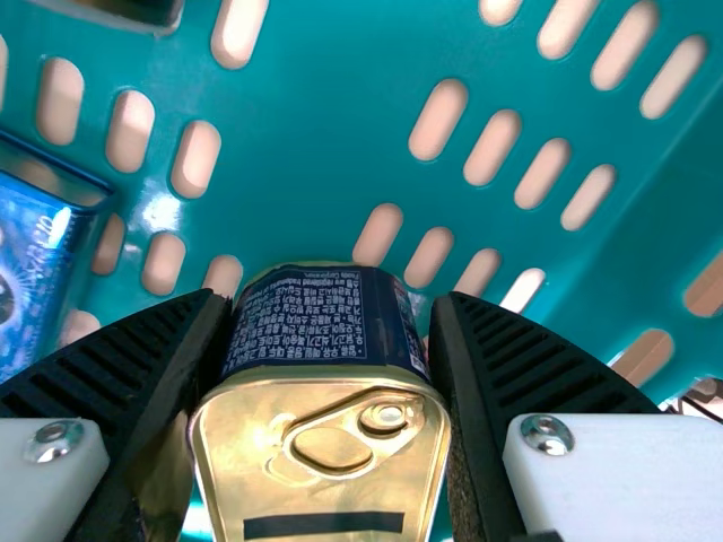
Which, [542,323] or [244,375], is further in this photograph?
[542,323]

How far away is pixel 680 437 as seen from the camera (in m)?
0.065

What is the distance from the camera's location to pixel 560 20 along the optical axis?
4.39 inches

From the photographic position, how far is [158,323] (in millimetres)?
104

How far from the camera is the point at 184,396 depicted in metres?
0.088

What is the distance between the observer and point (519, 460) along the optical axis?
0.064m

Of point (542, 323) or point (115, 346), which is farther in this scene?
point (542, 323)

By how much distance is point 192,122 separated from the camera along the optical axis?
116mm

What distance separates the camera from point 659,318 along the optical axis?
118 mm

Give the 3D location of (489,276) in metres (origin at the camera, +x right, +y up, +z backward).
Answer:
(0.042, -0.004, -0.144)

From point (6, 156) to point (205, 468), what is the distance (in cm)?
9.0

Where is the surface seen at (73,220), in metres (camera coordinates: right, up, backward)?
(-0.070, 0.011, -0.106)

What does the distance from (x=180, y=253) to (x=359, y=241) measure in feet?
0.178

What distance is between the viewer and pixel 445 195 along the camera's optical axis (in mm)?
130

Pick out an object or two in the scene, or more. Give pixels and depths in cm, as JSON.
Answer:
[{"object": "tin", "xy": [271, 474], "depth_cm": 10.1}, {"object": "blue box", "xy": [28, 271], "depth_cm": 11.0}]

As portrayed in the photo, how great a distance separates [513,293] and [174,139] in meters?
0.114

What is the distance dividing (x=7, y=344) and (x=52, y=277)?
2.7 cm
